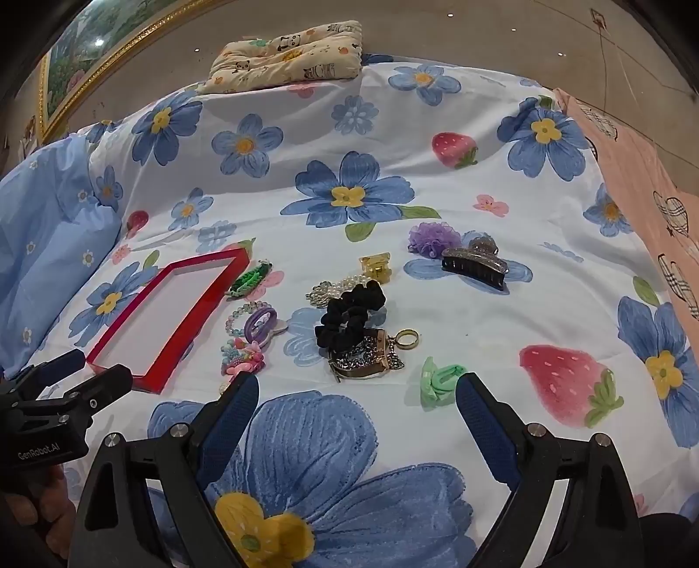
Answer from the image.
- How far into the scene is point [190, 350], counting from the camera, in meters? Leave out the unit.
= 0.284
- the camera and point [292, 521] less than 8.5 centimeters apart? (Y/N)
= N.
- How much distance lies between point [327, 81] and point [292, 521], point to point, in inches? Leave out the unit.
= 30.3
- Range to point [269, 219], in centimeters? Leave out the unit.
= 52.7
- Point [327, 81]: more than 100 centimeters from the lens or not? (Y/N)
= N.
